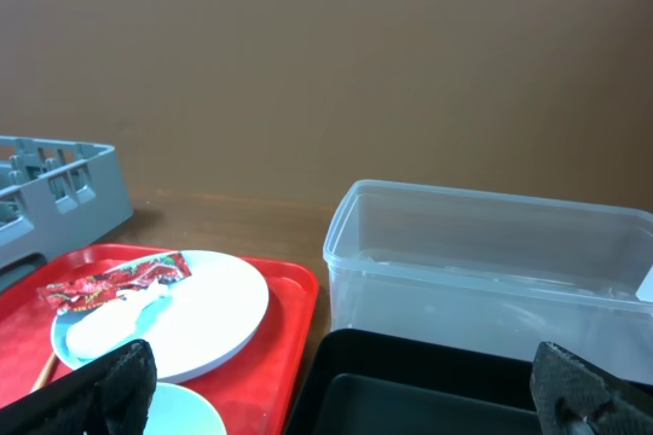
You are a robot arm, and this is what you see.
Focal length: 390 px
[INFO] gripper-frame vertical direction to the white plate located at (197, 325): down
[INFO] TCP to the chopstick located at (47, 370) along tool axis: 0.16 m
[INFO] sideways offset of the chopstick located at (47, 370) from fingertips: left 0.24 m
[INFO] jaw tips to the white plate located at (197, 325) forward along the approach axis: 0.22 m
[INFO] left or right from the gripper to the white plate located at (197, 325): left
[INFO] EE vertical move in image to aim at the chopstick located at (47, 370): down
